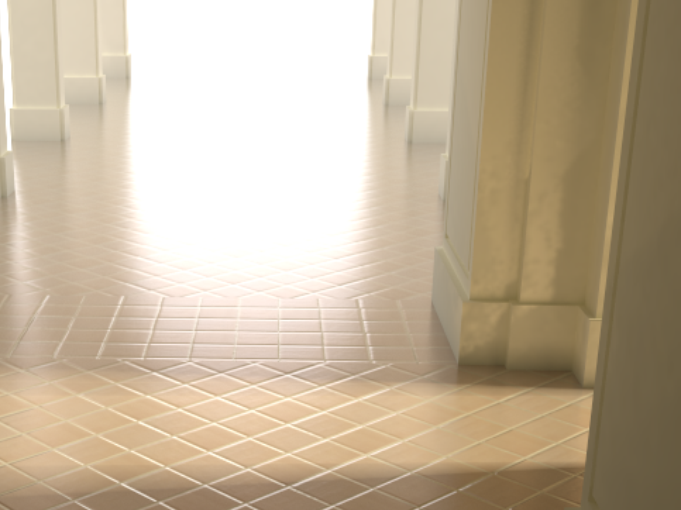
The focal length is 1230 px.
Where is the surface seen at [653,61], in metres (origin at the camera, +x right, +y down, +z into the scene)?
(1.04, -0.64, 4.37)

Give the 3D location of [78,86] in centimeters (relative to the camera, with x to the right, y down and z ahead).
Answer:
(-429, -275, 2029)

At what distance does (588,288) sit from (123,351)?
9.91 ft

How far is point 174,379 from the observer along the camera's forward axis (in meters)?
7.66

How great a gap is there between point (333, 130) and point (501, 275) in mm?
10119

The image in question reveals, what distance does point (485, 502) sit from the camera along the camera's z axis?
6100 millimetres

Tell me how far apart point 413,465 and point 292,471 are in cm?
65

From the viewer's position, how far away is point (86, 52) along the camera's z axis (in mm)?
20200

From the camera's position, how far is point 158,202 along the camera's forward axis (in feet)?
42.3

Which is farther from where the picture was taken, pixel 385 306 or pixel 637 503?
pixel 385 306

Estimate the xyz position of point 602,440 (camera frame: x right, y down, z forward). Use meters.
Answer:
(0.99, 0.71, 4.77)

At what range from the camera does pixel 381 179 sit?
47.0 ft

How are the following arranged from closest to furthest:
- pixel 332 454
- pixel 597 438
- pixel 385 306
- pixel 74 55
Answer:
1. pixel 597 438
2. pixel 332 454
3. pixel 385 306
4. pixel 74 55

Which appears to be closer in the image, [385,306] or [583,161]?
[583,161]

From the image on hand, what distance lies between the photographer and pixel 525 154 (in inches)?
309

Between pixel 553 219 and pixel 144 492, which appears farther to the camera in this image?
pixel 553 219

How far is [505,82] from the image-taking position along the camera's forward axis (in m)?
7.75

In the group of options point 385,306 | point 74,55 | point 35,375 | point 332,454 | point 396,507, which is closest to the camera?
point 396,507

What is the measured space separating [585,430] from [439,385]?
3.34ft

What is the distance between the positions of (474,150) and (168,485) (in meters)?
3.16

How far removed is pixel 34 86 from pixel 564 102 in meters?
10.4

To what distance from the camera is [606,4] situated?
7.57m

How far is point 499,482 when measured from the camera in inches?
249
